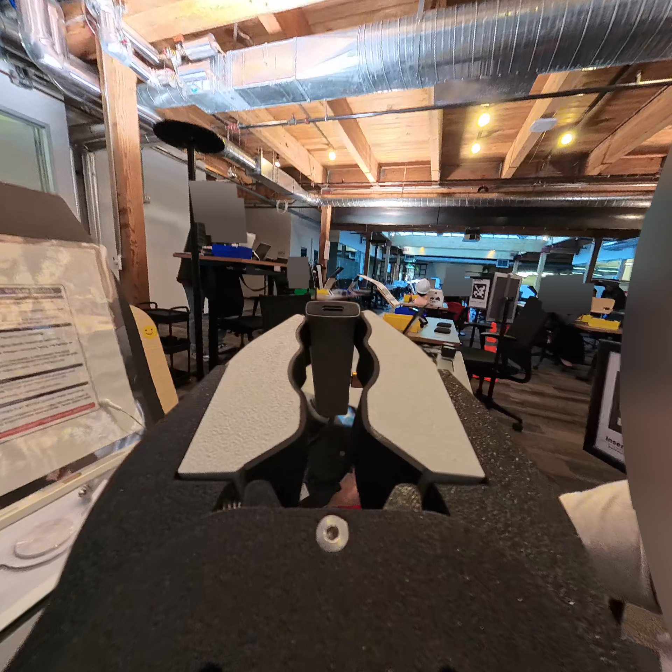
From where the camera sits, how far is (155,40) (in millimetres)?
2313

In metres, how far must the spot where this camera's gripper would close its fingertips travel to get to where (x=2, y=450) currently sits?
0.42

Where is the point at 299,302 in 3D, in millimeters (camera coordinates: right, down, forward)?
(-238, -222, 1849)

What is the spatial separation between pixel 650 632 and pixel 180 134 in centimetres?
312.1

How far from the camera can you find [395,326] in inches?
87.28

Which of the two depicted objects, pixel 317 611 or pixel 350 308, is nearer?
pixel 317 611

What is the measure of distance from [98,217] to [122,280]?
76.06 inches

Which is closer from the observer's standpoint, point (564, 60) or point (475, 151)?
point (564, 60)

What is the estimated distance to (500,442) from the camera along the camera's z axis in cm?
7.0

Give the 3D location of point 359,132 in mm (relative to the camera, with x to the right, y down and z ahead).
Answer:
(373, -3253, 4513)

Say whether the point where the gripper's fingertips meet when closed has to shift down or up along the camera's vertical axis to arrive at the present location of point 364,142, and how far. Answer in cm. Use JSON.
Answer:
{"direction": "up", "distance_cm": 330.2}

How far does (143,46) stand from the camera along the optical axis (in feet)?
7.54

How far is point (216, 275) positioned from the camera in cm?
264.6

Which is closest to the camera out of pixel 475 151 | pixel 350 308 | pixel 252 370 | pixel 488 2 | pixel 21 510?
pixel 252 370

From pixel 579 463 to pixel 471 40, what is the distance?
290.8cm

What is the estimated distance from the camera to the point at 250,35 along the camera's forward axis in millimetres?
2830

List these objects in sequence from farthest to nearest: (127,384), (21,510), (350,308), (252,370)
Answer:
(127,384) → (21,510) → (350,308) → (252,370)

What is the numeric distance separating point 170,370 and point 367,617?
10.137 feet

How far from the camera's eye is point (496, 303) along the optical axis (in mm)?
1789

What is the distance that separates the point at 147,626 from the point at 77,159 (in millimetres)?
5362

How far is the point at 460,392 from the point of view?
0.09 m

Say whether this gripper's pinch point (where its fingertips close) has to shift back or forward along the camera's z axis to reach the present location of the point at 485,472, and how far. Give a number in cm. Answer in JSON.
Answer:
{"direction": "back", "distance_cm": 8.0}

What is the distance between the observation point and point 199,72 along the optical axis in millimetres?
2258

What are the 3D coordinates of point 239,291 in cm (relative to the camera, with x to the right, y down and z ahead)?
(-110.2, -51.0, 322.3)

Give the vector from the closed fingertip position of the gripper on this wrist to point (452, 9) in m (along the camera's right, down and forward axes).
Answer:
(0.743, -2.076, 1.659)

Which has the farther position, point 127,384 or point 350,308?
point 127,384

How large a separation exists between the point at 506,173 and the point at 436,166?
1259 millimetres
